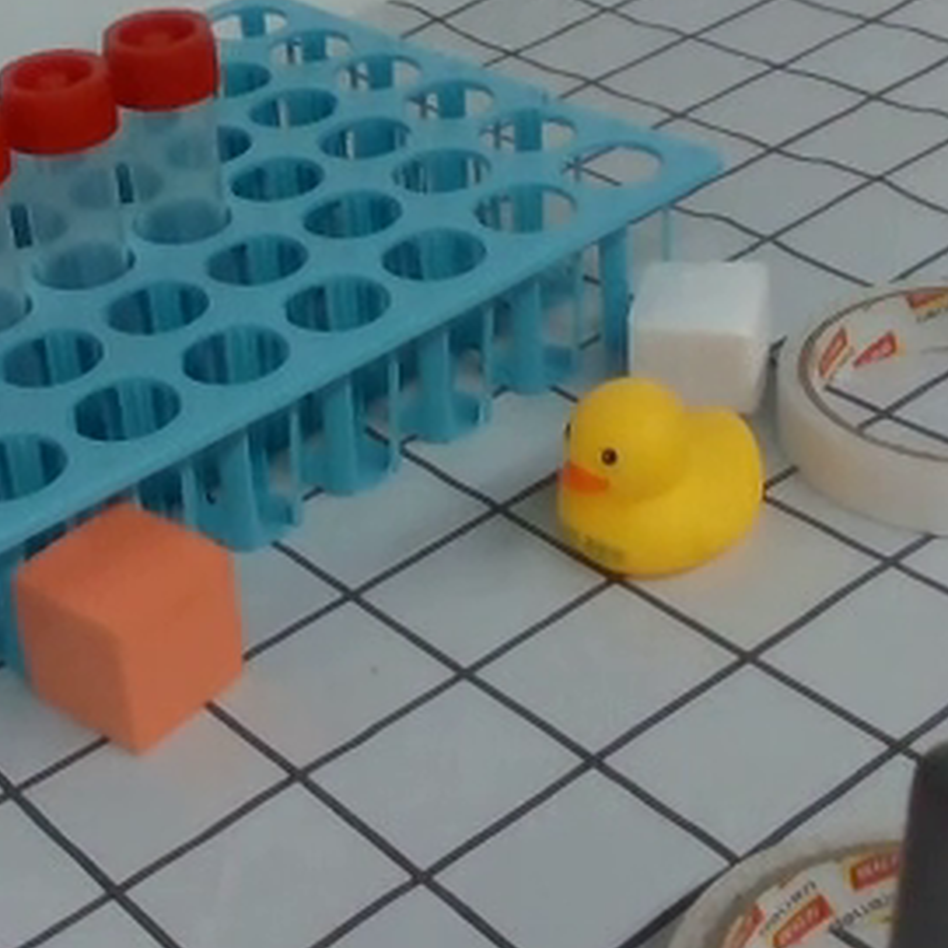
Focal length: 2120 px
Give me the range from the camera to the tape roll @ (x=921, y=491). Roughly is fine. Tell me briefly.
The tape roll @ (x=921, y=491) is at a depth of 19 in.
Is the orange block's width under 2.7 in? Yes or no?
Yes.
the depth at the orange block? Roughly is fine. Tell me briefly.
In this image, the depth of the orange block is roughly 17 in.
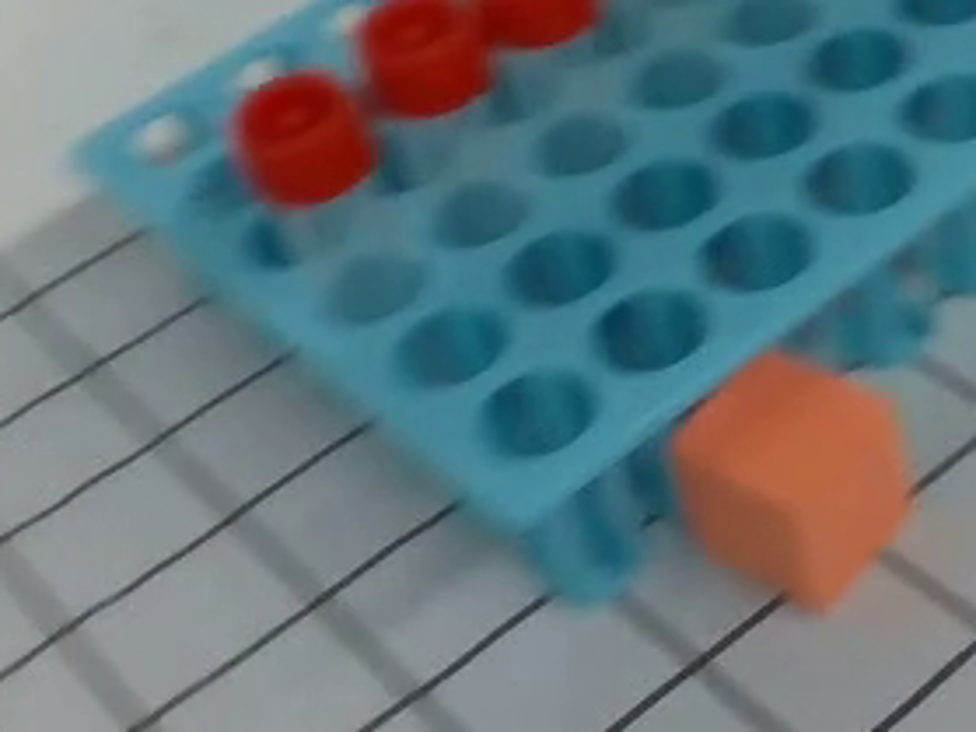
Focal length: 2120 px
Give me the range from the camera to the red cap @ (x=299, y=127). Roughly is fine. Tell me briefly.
The red cap @ (x=299, y=127) is at a depth of 17 in.
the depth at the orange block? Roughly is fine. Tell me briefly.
In this image, the depth of the orange block is roughly 17 in.
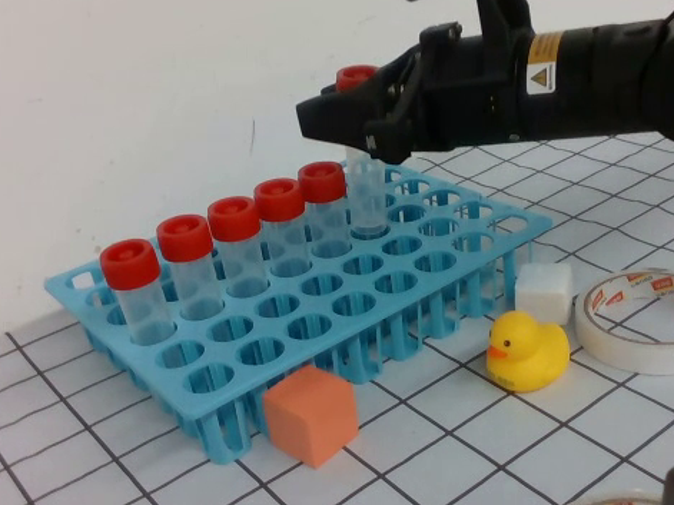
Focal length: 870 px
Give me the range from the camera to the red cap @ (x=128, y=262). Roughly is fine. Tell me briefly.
The red cap @ (x=128, y=262) is at a depth of 18 in.
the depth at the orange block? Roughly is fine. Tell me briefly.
In this image, the depth of the orange block is roughly 17 in.
